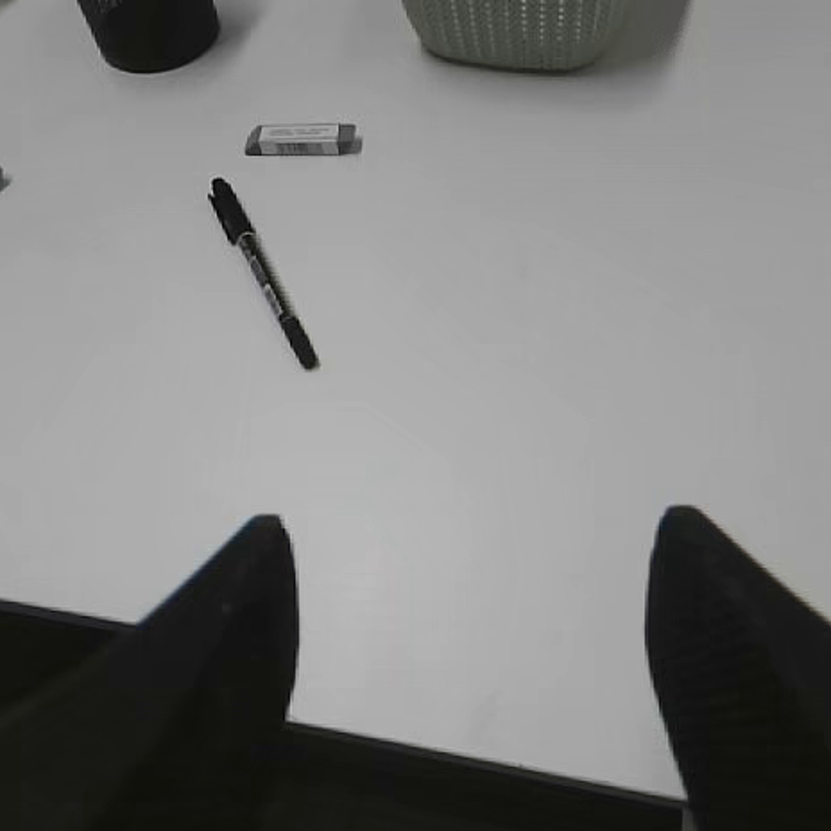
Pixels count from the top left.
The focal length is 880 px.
Someone who gets it right says the eraser is on which side of the gripper in the camera view, left or right?
Answer: left
Do you agree or disagree: the gripper isn't to the right of the eraser in the wrist camera image.
Answer: disagree
